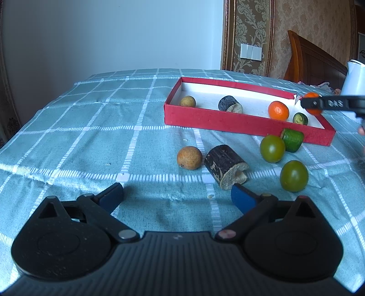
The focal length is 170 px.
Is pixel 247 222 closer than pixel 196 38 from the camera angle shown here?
Yes

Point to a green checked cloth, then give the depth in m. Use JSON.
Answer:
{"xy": [91, 136], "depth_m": 0.236}

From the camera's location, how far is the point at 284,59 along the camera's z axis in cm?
102.0

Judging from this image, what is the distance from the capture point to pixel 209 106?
32.6cm

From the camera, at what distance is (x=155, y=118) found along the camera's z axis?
284 millimetres

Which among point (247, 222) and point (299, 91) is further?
point (299, 91)

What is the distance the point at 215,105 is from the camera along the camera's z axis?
332mm

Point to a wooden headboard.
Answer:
(314, 61)

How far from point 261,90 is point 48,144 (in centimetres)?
46.7

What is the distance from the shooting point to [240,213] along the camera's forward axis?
13.8cm

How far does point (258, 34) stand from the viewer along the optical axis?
80.3 cm

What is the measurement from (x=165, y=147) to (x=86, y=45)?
2.607 ft

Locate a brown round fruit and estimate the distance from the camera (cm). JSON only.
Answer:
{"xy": [188, 101], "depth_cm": 28.2}

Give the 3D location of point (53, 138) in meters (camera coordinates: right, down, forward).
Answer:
(-0.211, -0.010, 0.231)

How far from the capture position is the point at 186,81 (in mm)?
394

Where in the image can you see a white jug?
(354, 82)

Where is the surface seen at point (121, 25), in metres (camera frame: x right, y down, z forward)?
(-0.283, -0.588, 0.659)

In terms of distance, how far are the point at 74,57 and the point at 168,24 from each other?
0.515 m

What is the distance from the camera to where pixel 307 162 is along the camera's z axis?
0.196m

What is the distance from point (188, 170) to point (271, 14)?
47.04 inches

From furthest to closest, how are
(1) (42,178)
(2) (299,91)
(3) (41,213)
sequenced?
(2) (299,91) → (1) (42,178) → (3) (41,213)
